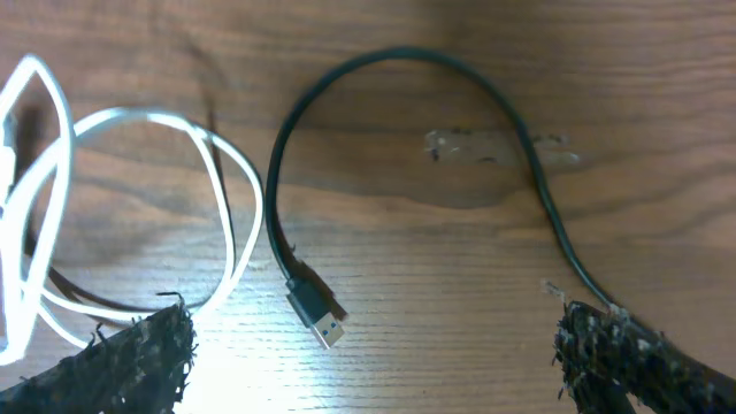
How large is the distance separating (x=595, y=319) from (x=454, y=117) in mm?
124

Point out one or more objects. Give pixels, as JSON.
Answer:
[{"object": "thin black cable", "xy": [391, 55]}]

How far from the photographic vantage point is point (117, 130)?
0.537 feet

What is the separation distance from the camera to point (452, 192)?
0.184 m

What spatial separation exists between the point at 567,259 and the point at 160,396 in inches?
7.41

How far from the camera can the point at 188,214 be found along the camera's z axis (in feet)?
0.554

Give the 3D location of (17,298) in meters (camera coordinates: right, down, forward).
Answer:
(-0.151, 0.041, 0.161)

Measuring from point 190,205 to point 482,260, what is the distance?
0.468ft

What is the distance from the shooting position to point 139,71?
164mm

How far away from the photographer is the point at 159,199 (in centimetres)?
16.7

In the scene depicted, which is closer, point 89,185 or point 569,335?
point 569,335

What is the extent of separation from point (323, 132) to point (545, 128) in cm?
11.3

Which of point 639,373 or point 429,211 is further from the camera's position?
point 429,211

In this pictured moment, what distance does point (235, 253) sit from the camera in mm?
172

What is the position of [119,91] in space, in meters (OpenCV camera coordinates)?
(-0.108, -0.050, 0.163)

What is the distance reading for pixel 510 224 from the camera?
0.189 meters

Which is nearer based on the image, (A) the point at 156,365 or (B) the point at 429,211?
(A) the point at 156,365

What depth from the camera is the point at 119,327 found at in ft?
0.548
